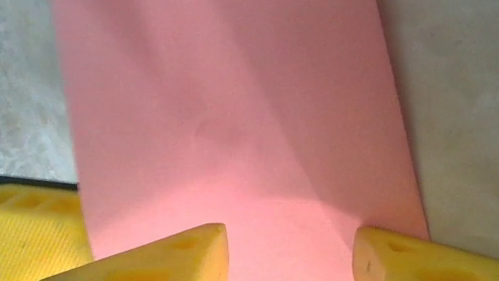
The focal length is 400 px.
**which way to nudge the arm for the pink paper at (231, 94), left or right**
left

**What's the depth to the pink paper?**
about 10.5 centimetres

